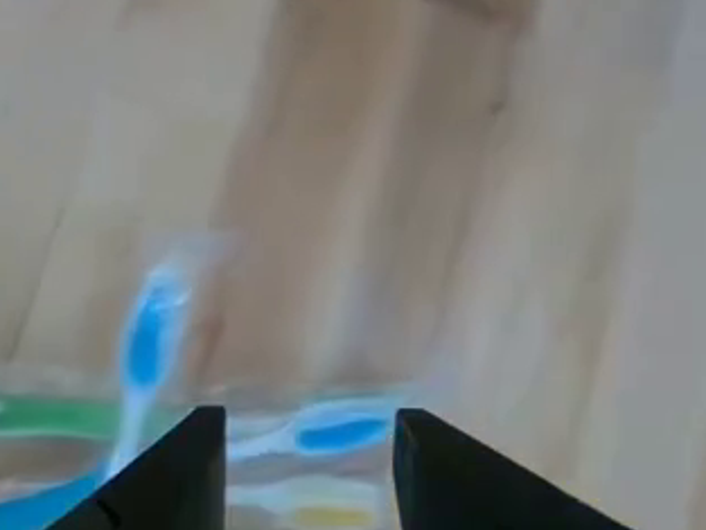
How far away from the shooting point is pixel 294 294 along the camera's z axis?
222 millimetres

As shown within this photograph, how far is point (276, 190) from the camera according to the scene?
224 mm

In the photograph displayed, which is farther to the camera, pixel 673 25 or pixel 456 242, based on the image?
pixel 673 25

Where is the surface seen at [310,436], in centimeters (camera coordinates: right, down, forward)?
(-1.2, 4.5, 19.0)

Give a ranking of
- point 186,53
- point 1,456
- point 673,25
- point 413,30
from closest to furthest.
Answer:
point 1,456 < point 186,53 < point 413,30 < point 673,25

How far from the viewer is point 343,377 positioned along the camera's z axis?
0.731ft

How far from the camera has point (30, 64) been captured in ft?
0.68

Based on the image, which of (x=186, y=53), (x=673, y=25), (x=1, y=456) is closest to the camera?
(x=1, y=456)

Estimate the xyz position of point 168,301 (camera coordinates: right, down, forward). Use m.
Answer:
(-0.045, 0.009, 0.174)

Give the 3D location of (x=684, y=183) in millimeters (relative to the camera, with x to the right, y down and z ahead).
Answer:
(108, -26, 263)

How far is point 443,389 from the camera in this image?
231 millimetres

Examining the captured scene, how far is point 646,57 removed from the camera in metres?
0.27

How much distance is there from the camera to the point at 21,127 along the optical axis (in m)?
0.20

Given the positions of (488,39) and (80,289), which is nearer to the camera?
(80,289)

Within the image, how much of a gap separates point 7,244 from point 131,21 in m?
0.08

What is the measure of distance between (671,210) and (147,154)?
172 millimetres

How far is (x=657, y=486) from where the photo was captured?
0.812 feet

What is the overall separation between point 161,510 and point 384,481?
0.500 feet

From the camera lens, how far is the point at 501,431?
235mm

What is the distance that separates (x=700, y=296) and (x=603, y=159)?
2.20 inches

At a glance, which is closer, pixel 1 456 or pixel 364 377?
pixel 1 456

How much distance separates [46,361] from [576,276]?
0.550 feet
